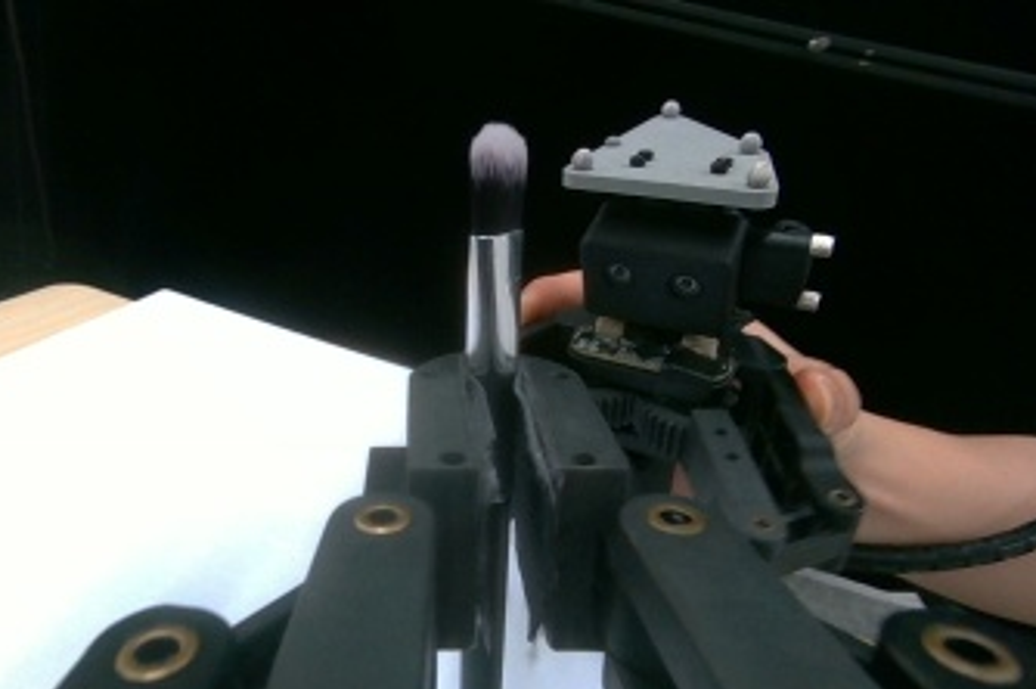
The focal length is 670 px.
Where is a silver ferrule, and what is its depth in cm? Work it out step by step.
Pixel: (494, 249)
Edges: (491, 377), (495, 237)
Apparent span = sqrt((495 - 491)^2 + (377 - 237)^2) = 140 px
Physical span ≈ 2.1 cm
Depth = focal length * physical span / apparent span = 670 * 2.1 / 140 = 10.1 cm
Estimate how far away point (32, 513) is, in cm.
32.3
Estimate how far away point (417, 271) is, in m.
1.248
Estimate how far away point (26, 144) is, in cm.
126.4
